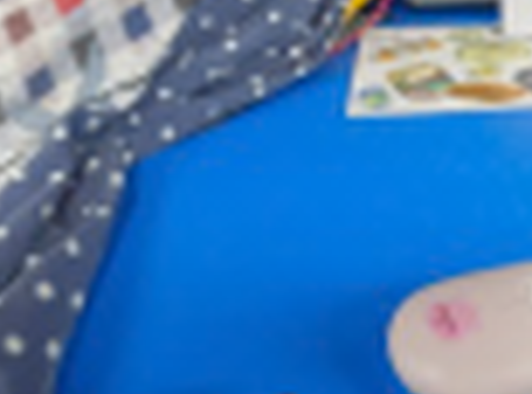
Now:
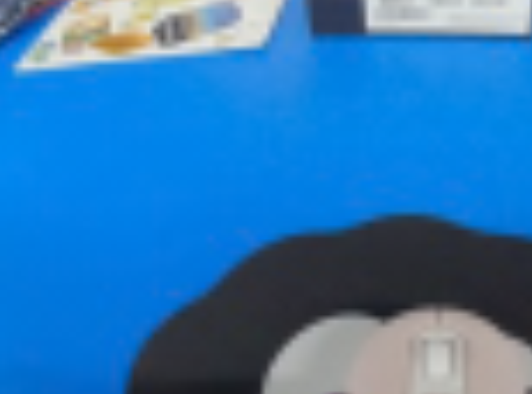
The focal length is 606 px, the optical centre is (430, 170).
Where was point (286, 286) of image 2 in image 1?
out of view
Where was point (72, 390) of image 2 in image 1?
out of view
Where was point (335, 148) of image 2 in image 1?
out of view
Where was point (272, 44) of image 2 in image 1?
out of view
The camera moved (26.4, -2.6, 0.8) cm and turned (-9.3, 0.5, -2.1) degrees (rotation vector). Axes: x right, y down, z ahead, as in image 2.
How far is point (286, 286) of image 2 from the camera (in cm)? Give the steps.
In image 1: out of view, so can't triangulate
Depth ~ 24.4 cm
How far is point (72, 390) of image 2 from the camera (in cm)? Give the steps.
In image 1: out of view, so can't triangulate
Depth ~ 20.5 cm
